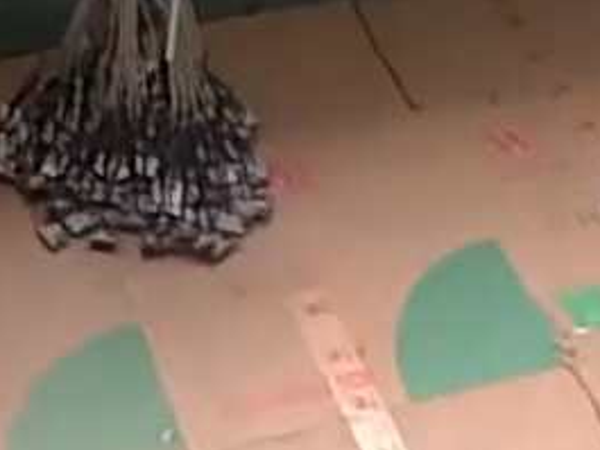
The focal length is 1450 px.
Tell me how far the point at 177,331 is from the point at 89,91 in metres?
0.36

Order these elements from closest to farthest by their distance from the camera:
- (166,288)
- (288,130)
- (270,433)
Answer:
(270,433)
(166,288)
(288,130)

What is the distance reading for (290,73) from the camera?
1979 mm

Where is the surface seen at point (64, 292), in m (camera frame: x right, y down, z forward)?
(-0.284, 0.082, 1.743)

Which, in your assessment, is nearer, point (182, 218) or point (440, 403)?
point (440, 403)

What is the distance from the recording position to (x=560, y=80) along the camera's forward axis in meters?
2.17

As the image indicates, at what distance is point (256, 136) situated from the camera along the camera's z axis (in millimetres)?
1923

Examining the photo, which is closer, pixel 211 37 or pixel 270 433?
pixel 270 433

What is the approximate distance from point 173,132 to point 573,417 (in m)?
0.60

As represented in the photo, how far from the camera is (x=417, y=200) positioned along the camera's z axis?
1910 millimetres

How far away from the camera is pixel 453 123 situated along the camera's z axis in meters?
2.03

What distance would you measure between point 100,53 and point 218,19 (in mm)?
239

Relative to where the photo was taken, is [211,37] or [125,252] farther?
[211,37]

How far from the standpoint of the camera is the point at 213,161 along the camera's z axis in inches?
72.64

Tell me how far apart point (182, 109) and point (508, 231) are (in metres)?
0.47

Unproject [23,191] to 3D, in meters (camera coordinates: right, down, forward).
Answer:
(-0.352, -0.043, 1.836)

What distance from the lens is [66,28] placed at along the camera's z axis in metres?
1.90

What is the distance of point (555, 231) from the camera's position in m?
1.94

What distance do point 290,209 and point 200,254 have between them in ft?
0.46

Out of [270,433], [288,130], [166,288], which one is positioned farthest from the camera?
[288,130]

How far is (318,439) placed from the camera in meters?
1.59

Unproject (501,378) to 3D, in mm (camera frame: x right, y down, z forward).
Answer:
(229, 175, 1669)

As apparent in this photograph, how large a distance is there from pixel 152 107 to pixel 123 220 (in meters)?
0.16
